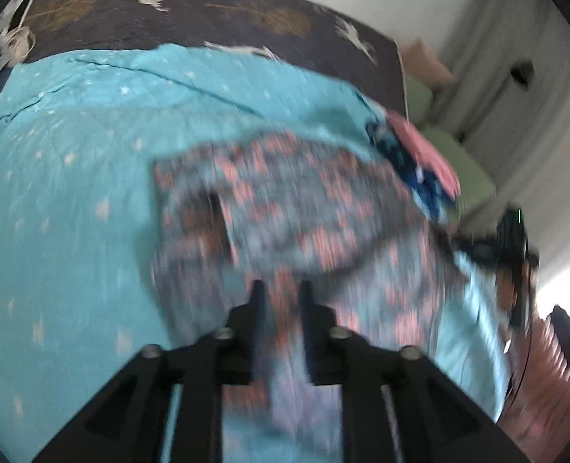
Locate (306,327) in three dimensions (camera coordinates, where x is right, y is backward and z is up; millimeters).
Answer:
(9, -93, -40)

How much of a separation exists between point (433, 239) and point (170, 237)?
37.5 cm

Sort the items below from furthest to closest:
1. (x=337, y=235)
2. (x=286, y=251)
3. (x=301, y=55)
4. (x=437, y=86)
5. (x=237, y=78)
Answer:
1. (x=437, y=86)
2. (x=301, y=55)
3. (x=237, y=78)
4. (x=337, y=235)
5. (x=286, y=251)

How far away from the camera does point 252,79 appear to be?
59.4 cm

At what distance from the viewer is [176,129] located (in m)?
0.300

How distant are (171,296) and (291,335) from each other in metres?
0.096

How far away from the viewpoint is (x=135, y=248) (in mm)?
175

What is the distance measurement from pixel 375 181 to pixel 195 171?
29.5 centimetres

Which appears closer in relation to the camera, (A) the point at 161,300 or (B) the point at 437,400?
(B) the point at 437,400

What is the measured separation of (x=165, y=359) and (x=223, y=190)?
0.639 feet

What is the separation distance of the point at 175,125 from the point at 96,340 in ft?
1.013

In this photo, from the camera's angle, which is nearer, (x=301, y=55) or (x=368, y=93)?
(x=301, y=55)

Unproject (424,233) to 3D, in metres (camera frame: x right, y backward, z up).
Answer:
(0.226, -0.335, -0.003)

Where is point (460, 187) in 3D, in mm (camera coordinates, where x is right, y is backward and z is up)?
(838, -884, 210)

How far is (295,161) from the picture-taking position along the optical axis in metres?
0.328

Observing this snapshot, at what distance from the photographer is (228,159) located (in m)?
0.271

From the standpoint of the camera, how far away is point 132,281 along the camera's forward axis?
0.516ft

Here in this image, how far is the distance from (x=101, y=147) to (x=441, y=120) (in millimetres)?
1685

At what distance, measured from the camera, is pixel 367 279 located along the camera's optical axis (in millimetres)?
233

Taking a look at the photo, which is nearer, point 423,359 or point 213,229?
point 423,359

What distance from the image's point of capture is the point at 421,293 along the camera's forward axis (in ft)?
0.837

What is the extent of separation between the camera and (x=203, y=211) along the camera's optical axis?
8.52 inches

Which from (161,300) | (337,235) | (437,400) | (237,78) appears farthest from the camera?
(237,78)
